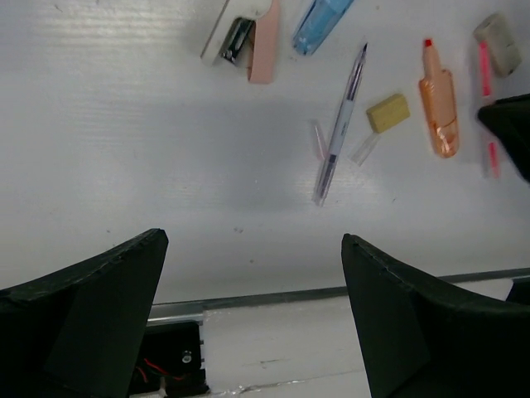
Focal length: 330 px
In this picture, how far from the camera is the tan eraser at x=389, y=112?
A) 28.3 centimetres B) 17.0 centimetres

A

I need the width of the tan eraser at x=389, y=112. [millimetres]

24 millimetres

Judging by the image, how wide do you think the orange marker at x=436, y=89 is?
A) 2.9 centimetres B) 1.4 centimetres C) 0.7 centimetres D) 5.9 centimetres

A

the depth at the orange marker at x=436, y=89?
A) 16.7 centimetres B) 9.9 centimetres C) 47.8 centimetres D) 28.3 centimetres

D

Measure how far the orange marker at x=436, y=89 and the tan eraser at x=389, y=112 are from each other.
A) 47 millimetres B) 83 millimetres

A

